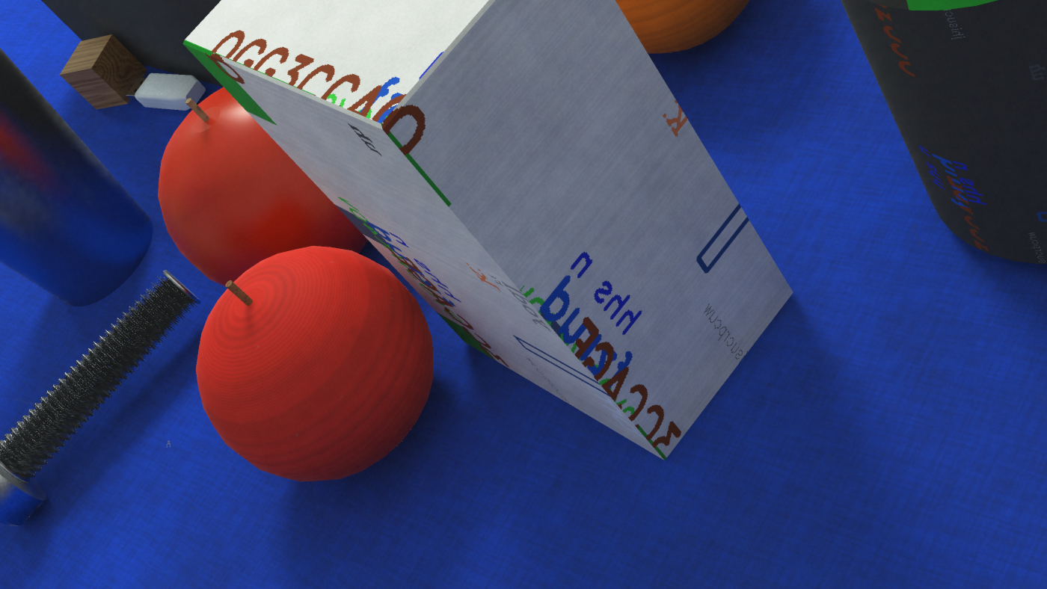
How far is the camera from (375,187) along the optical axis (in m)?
0.342

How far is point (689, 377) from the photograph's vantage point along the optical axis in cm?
38.0

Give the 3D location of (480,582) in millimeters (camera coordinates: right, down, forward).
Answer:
(-13, 86, 394)

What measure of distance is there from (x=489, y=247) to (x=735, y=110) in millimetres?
171

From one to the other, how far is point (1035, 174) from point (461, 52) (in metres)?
0.146

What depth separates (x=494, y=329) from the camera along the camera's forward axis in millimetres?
396

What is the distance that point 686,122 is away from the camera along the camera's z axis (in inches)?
13.58

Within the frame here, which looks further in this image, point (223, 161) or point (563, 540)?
point (223, 161)

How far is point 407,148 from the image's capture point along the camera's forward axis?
292 millimetres

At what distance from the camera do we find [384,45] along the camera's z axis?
30.4cm

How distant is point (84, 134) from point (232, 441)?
0.335 m

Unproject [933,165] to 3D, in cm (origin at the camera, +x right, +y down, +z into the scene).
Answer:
(10.7, -3.4, 34.8)

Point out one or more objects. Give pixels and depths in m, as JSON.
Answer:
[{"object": "box", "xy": [519, 187], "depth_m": 0.316}, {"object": "USB stick", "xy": [166, 91], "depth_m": 0.652}]

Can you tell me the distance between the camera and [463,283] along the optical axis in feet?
1.214

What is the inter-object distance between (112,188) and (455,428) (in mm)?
232

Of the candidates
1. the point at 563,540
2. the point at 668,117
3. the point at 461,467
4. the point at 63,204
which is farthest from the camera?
the point at 63,204

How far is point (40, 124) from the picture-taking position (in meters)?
0.543

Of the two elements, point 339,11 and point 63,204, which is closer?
point 339,11
